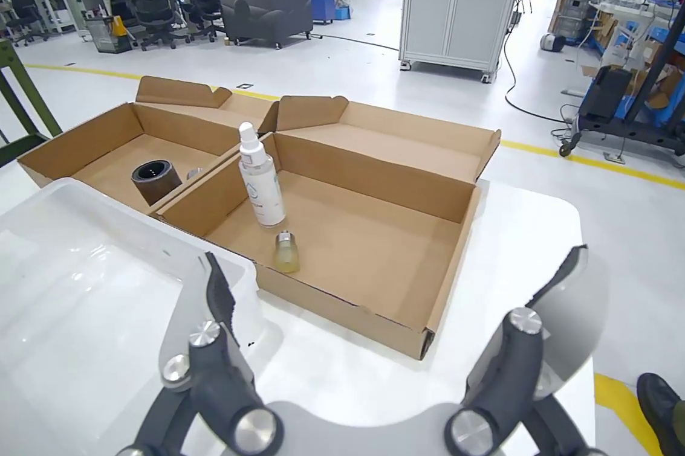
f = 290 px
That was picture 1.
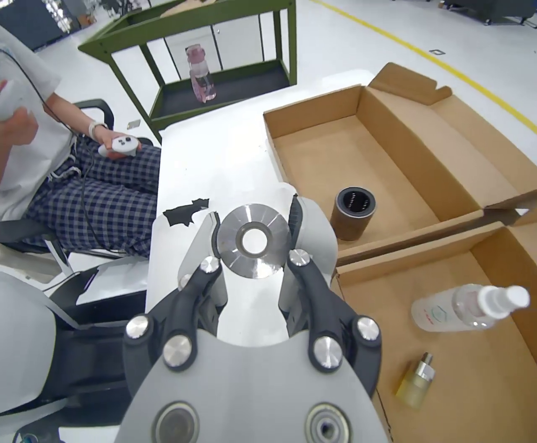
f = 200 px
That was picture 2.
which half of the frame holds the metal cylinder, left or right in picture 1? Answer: left
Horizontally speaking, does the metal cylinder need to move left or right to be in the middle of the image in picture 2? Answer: left
